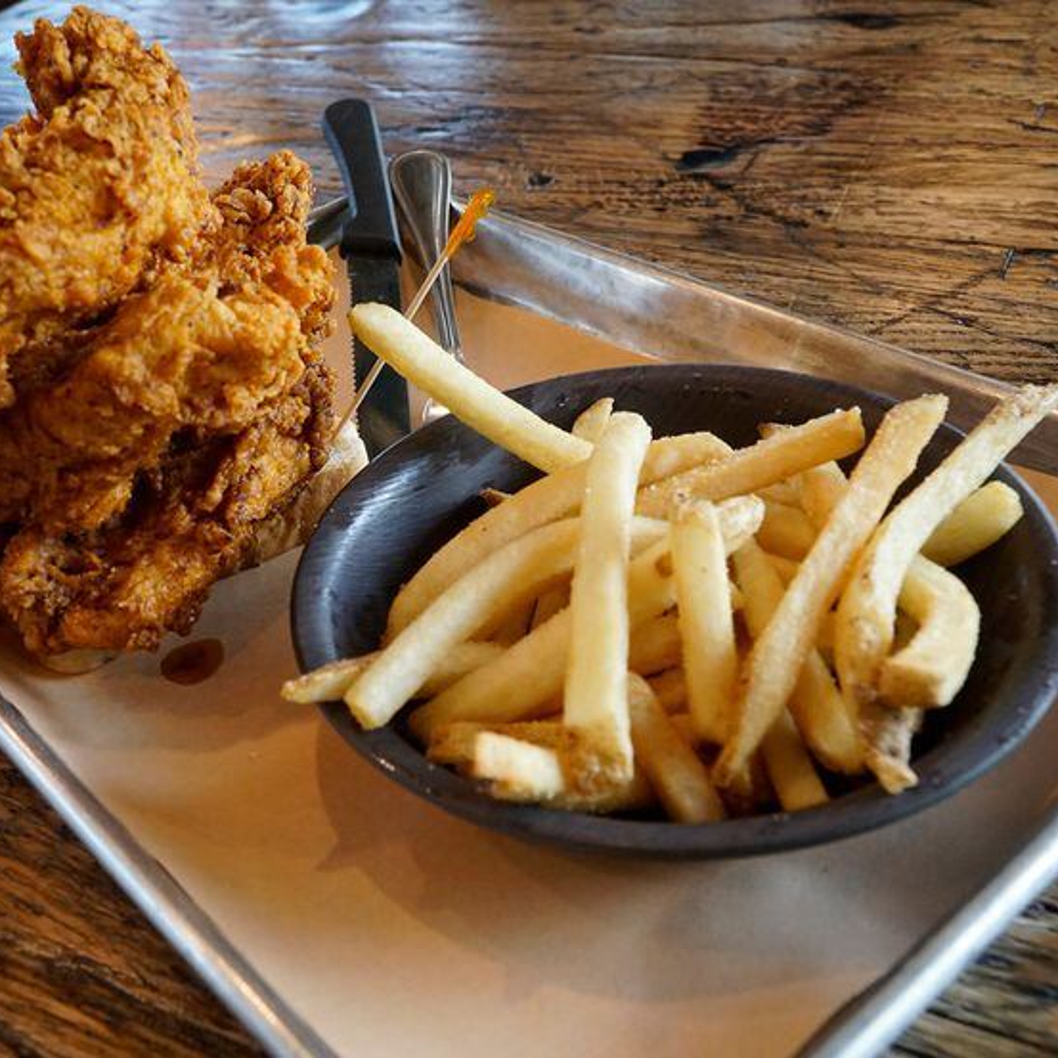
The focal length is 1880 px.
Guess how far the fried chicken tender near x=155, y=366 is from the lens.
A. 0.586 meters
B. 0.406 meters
B.
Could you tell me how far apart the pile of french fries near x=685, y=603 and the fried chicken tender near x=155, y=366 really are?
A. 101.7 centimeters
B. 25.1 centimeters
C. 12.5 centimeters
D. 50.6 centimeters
C.
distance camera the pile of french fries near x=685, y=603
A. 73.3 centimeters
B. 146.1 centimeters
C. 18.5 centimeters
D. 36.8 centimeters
D.
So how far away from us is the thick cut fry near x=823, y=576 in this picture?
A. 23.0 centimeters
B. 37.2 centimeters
B.
